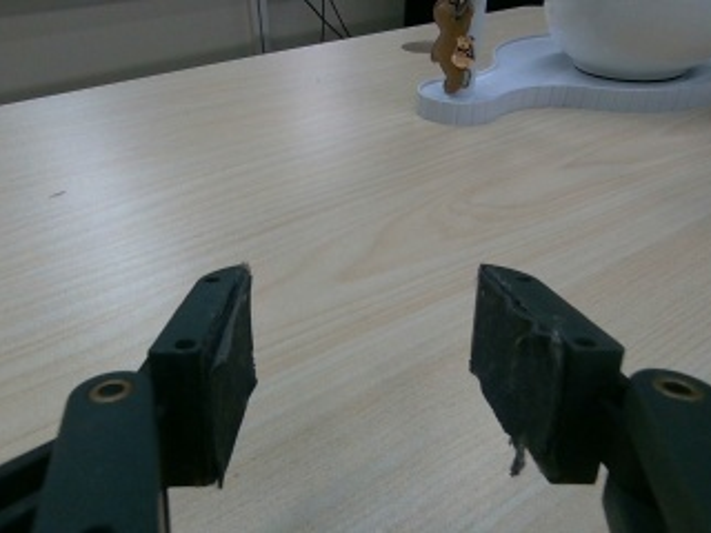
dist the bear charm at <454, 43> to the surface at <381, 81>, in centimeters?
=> 10.2 centimeters.
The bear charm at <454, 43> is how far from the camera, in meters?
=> 0.310 meters.
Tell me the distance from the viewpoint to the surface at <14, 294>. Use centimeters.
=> 18.9 centimeters.
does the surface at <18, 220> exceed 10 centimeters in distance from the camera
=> Yes.
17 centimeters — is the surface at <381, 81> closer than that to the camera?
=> No.
